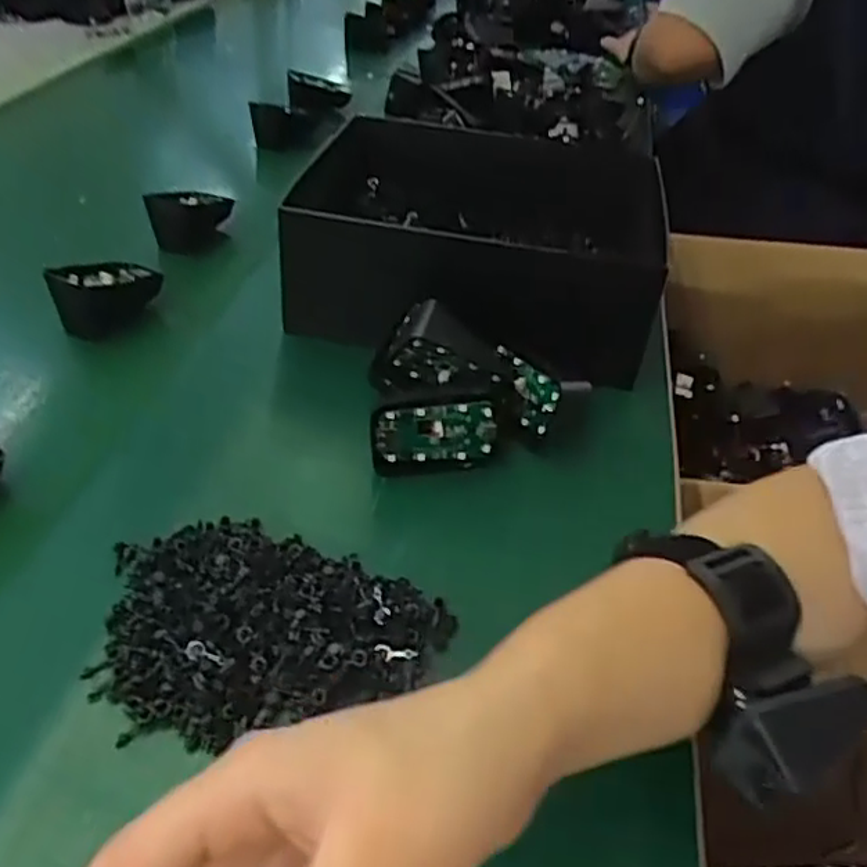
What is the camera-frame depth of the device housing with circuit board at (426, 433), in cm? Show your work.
Edge pixels: (370, 438), (498, 425)
True span across the line of sight ≈ 6.9 cm
Span in pixels = √((498 − 370)² + (438 − 425)²) = 129 px
Focal length ≈ 800 px
Distance from the camera = focal length × true span / span in pixels = 800 × 6.9 / 129 = 42.8 cm
